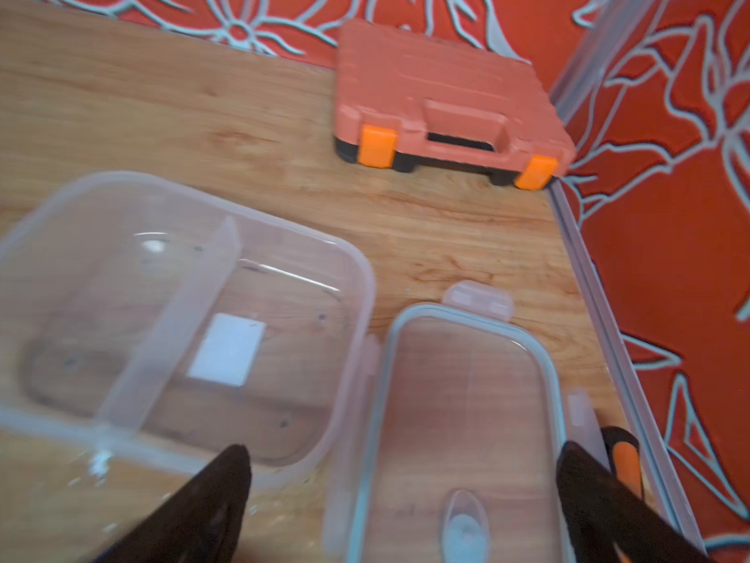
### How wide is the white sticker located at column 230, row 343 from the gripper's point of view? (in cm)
4

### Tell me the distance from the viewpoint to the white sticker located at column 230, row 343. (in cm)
23

